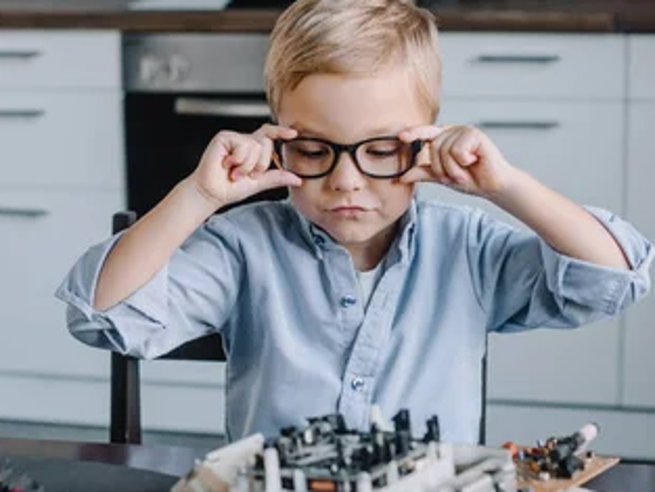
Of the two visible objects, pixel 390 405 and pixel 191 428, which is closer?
pixel 390 405

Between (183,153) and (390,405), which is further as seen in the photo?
(183,153)

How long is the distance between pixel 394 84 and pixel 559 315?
0.28 meters

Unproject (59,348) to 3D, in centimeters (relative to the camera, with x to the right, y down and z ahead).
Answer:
(-63, 24, 393)

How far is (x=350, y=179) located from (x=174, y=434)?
2554mm

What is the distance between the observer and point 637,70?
11.6 feet

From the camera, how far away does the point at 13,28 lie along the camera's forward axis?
3758 mm

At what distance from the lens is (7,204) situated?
3.87m

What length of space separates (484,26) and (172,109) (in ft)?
2.33

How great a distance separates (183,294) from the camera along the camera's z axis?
167 centimetres

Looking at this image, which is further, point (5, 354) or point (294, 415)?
point (5, 354)

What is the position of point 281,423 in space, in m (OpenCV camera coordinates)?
(-0.05, 0.18, 1.66)

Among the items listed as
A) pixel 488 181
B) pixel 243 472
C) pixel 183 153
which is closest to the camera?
pixel 243 472

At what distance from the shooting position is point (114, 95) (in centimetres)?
373

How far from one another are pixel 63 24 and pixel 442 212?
215 centimetres

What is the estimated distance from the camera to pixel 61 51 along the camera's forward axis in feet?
12.3

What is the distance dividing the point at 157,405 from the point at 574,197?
1096 millimetres

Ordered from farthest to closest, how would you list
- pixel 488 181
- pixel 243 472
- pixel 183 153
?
1. pixel 183 153
2. pixel 488 181
3. pixel 243 472

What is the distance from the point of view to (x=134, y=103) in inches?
146

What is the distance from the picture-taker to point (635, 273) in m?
1.57

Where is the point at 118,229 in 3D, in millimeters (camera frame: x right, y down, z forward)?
(-228, -18, 1812)

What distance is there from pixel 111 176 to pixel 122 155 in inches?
2.2

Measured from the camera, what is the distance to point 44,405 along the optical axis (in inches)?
158
